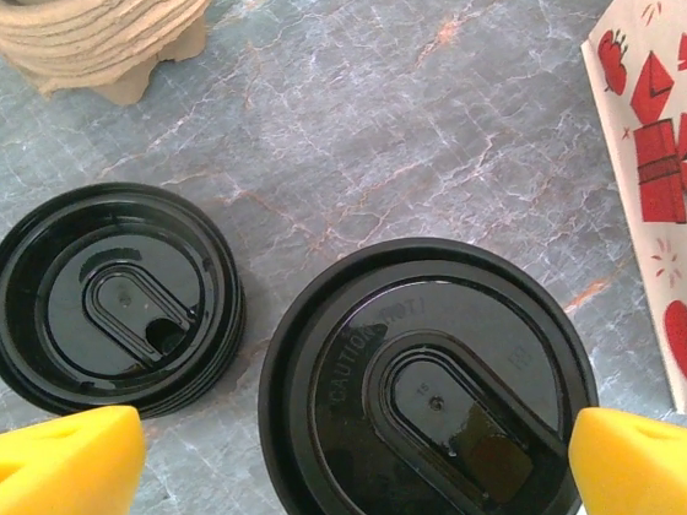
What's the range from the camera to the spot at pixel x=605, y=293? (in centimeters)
24.4 centimeters
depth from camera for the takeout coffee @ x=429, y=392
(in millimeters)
116 millimeters
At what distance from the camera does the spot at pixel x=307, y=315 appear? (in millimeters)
127 millimeters
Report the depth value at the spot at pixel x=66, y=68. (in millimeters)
203 millimeters
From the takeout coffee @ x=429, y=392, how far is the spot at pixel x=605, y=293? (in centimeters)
17.2 centimeters
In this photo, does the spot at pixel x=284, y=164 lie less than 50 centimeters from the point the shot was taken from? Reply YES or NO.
YES
